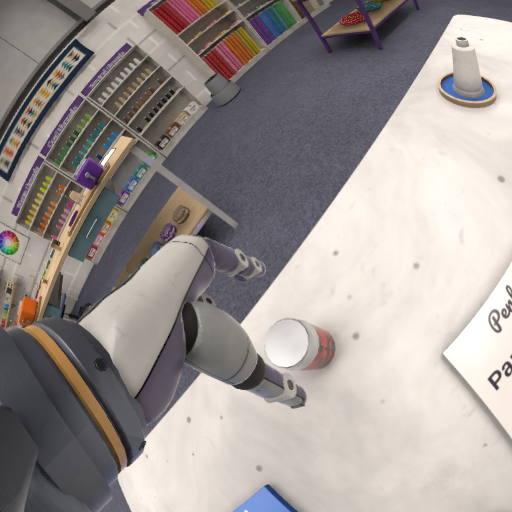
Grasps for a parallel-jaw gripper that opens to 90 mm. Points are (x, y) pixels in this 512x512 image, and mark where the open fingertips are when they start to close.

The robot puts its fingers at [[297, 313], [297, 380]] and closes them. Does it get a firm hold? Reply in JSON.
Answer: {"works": true}

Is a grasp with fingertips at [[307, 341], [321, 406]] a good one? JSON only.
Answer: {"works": false, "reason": "finger_hits_object"}

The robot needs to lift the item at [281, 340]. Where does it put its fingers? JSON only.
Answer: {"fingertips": [[291, 379], [307, 313]]}

